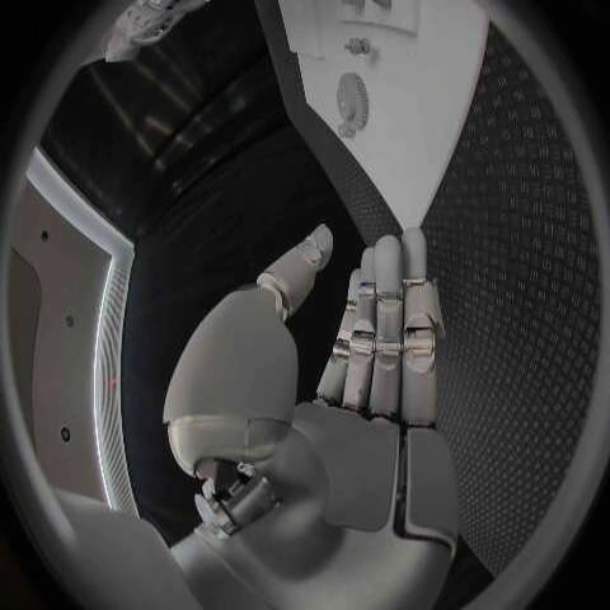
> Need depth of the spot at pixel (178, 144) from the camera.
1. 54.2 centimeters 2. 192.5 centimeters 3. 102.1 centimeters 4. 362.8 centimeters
3
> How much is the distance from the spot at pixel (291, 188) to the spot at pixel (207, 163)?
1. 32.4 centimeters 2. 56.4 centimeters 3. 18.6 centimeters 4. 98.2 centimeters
4
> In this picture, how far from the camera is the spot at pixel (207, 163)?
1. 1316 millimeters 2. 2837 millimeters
1
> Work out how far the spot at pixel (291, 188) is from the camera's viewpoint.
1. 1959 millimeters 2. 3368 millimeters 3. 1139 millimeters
3
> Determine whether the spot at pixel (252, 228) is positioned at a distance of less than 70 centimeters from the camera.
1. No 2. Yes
1
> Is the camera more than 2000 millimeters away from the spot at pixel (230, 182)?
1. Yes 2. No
2
